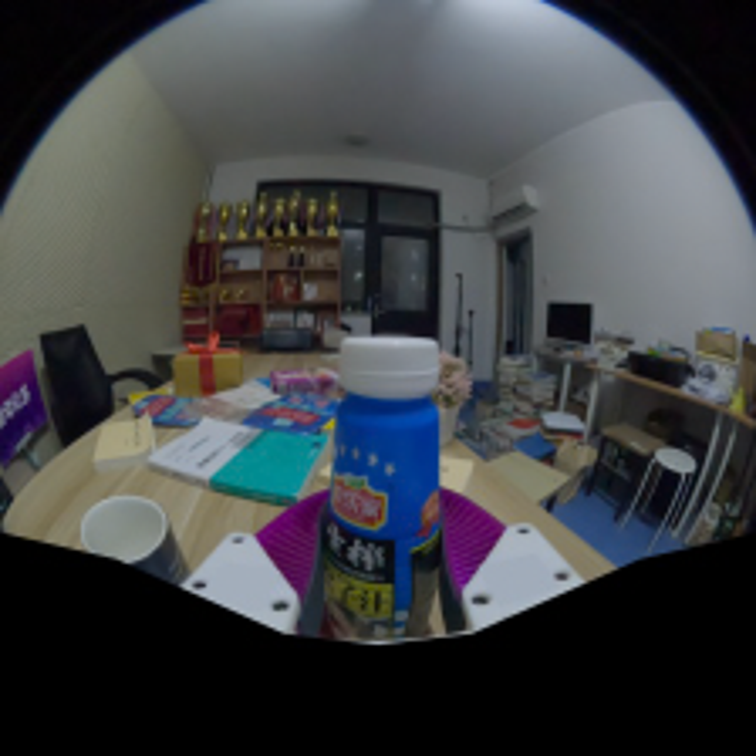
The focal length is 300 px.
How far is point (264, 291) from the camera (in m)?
2.862
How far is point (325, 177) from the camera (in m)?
3.000
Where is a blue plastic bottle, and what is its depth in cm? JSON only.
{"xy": [386, 474], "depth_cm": 10.0}
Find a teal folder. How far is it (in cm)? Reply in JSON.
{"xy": [271, 460], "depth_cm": 40.5}
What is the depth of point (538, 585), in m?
0.061
